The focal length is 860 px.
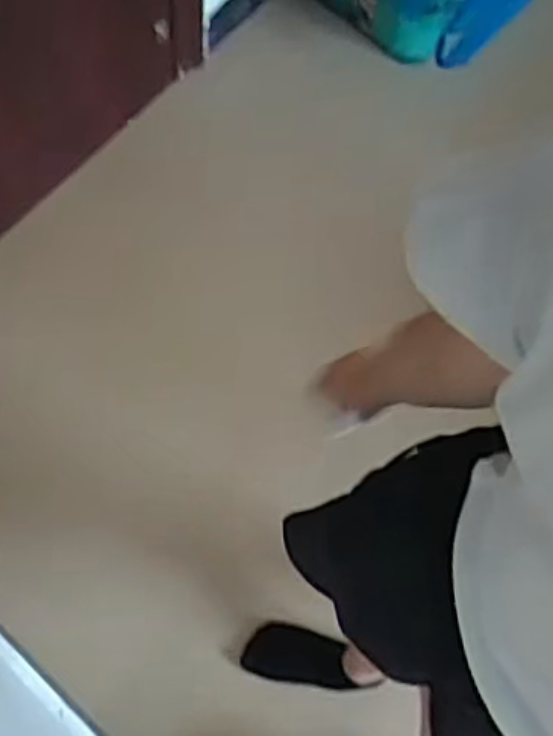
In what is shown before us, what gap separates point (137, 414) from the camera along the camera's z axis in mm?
1668

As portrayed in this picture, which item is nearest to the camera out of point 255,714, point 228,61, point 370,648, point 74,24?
point 370,648

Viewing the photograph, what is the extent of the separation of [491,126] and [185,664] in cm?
129.7

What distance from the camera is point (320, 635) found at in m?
1.372

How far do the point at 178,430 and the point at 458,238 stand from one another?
136.6 centimetres

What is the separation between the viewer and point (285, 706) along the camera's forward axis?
130.3 centimetres

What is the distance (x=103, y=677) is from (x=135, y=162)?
38.23 inches

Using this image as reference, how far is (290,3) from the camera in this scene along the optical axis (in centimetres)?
171.5

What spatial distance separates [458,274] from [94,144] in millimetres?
1436

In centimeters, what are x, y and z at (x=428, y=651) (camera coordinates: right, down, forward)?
(10.6, 20.2, 63.9)

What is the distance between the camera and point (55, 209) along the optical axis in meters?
1.613

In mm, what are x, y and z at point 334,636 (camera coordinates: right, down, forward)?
(84, 413, 1359)

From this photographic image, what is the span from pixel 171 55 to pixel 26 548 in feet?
3.203

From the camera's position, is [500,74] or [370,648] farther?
[500,74]

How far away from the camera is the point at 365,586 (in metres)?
0.686

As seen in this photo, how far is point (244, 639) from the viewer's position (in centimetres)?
137.5

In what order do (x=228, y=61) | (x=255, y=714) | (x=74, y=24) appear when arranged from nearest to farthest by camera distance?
(x=255, y=714) < (x=74, y=24) < (x=228, y=61)

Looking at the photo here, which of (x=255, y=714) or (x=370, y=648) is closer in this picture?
(x=370, y=648)

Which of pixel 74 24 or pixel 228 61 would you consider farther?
pixel 228 61

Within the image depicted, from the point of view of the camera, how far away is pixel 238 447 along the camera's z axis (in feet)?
5.669

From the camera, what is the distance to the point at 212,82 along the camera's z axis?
68.27 inches

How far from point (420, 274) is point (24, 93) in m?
1.327

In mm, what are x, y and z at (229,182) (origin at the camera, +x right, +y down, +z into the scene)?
(-101, -391, 1795)
